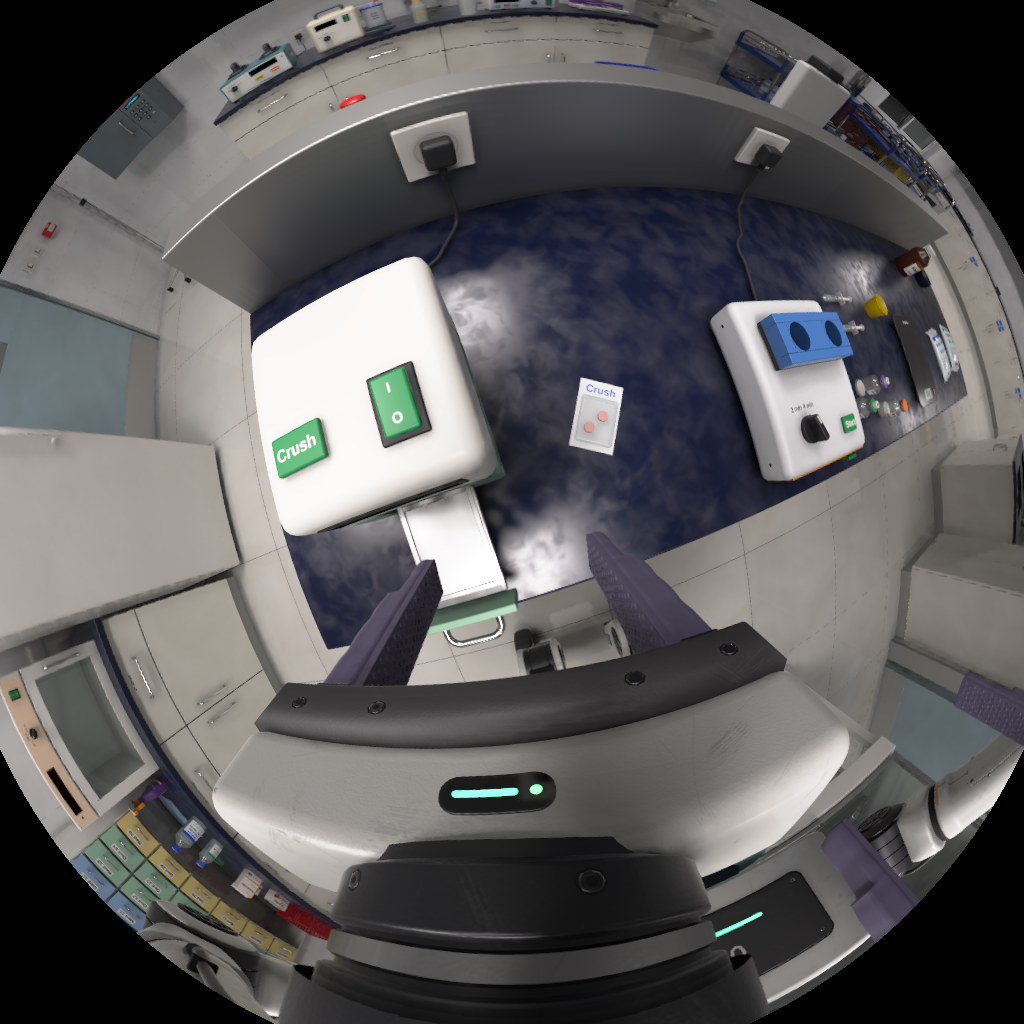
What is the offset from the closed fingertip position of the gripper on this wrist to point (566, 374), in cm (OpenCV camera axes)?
(6.1, -18.7, 15.3)

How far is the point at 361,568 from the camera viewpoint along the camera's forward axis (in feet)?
1.244

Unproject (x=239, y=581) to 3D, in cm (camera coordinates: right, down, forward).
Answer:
(-134.4, 34.3, 127.7)

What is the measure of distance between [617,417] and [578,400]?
4.8cm

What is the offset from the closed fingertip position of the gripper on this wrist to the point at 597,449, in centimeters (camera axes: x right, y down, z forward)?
(9.4, -10.1, 15.7)

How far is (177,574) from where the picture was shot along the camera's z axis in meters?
0.841

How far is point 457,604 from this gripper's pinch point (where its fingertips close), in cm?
16.5

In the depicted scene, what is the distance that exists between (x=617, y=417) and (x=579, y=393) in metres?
0.050

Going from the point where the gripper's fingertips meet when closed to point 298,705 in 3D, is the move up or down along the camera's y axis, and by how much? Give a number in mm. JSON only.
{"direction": "down", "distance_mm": 17}

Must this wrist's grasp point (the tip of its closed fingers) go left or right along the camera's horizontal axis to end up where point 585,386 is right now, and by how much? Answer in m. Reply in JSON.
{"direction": "right", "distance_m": 0.082}

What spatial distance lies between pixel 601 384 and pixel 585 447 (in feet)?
0.251

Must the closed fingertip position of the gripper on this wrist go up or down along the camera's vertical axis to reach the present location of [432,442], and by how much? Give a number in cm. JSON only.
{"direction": "up", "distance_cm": 7.0}

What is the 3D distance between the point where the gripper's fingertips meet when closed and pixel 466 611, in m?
0.131

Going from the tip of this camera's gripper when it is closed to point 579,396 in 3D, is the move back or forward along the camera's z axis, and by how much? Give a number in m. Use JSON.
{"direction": "forward", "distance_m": 0.153}

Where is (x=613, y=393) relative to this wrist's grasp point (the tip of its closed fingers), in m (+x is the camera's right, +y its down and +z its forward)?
(0.114, -0.166, 0.152)

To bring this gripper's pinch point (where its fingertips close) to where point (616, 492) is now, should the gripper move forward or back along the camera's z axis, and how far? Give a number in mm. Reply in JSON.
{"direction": "forward", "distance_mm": 160}

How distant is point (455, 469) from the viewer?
0.184 metres

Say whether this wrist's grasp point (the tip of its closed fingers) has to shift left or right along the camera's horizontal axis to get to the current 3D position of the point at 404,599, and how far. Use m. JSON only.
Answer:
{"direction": "left", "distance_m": 0.051}

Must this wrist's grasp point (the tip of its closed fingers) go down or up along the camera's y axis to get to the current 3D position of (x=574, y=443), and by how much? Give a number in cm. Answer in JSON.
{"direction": "up", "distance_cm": 10.7}

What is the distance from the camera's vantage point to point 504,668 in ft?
4.149
